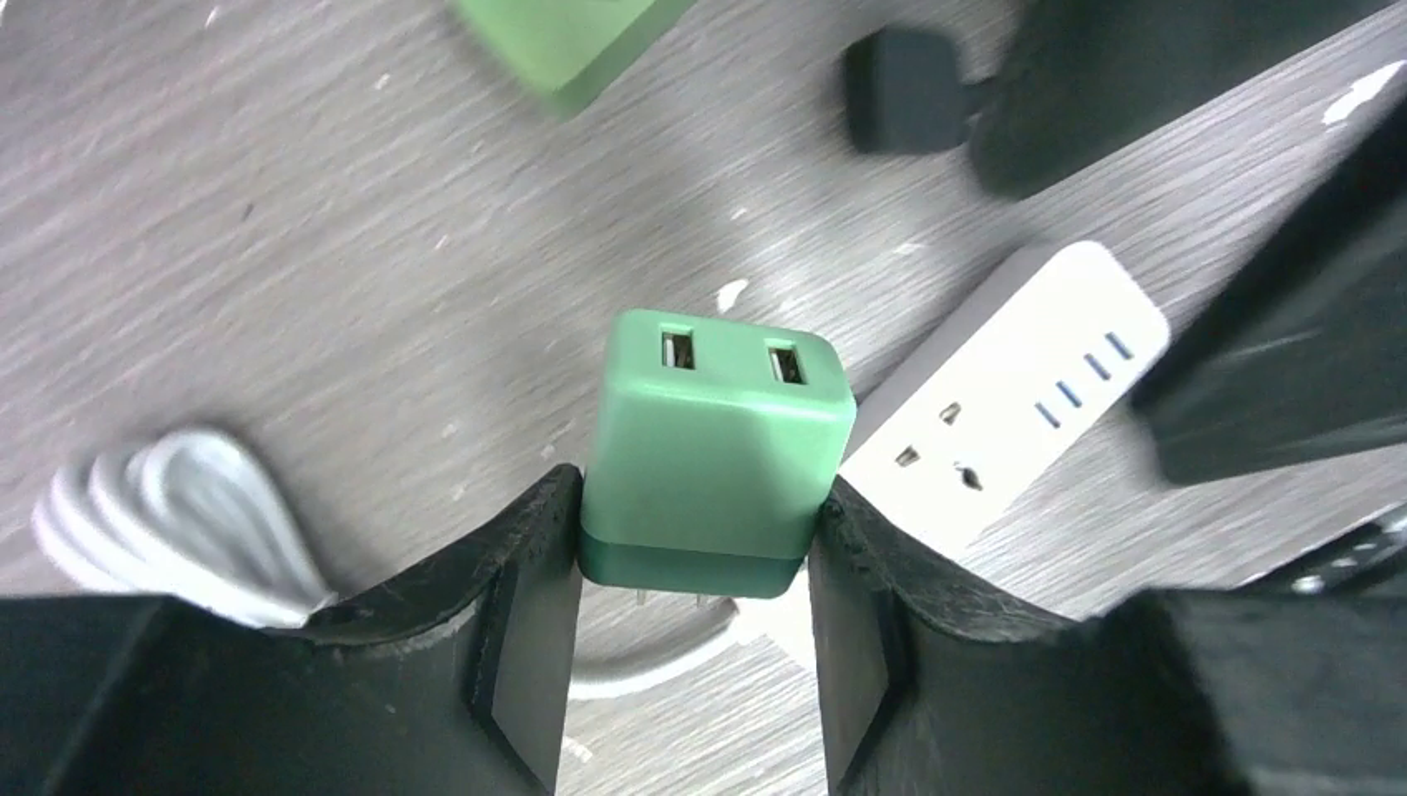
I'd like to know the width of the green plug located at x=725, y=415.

38 millimeters.

